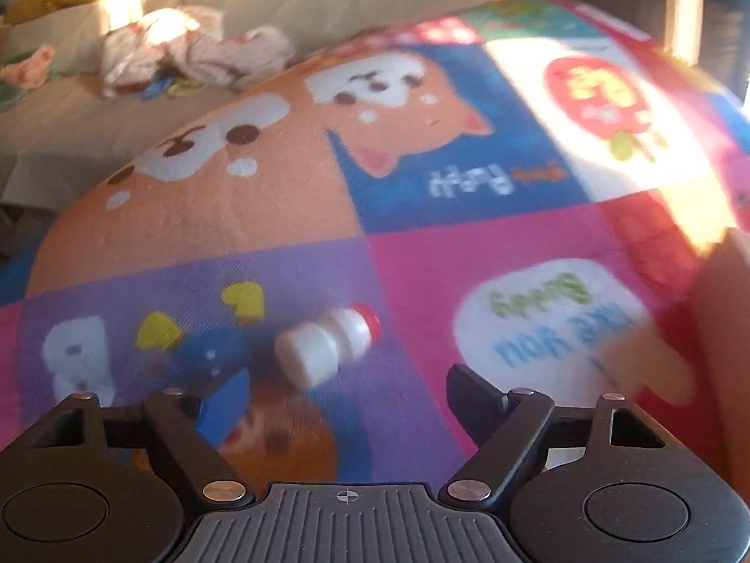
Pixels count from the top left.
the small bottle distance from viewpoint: 7 in
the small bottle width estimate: 1 in
